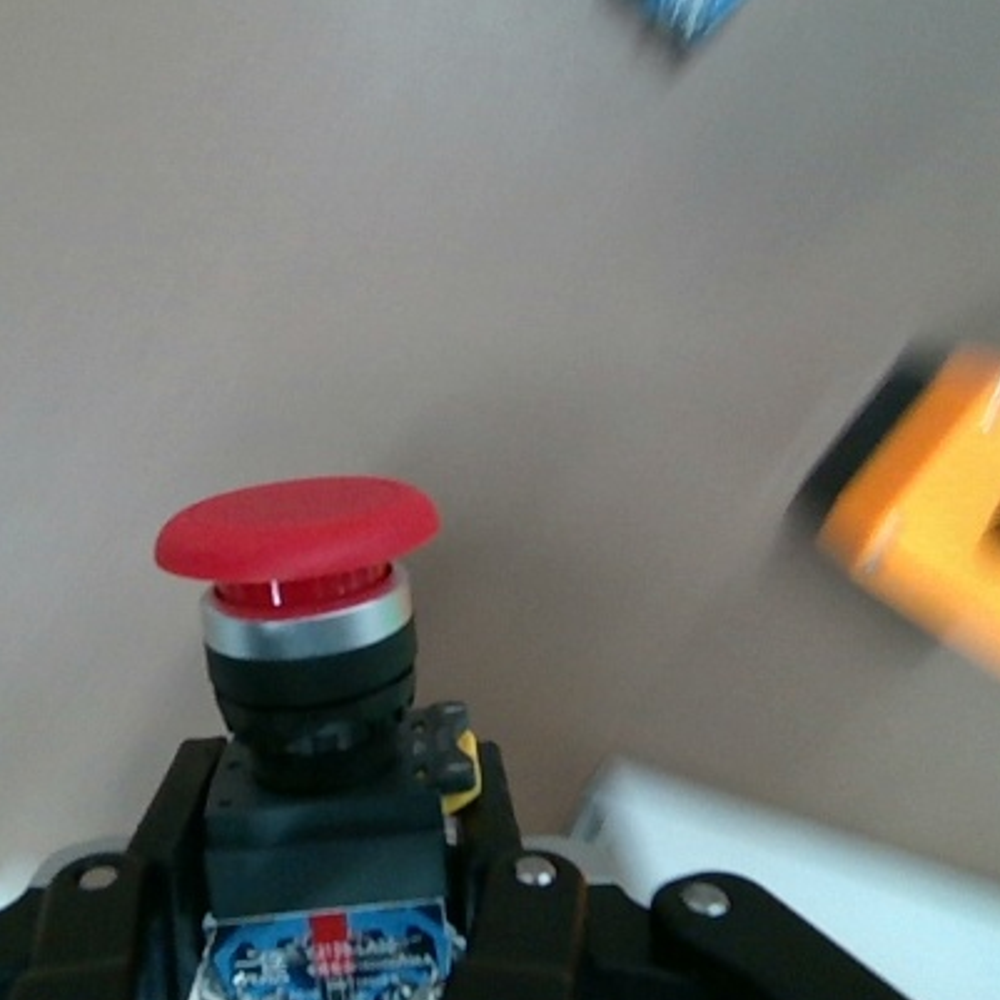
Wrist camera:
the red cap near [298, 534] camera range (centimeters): 13
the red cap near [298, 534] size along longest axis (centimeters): 4
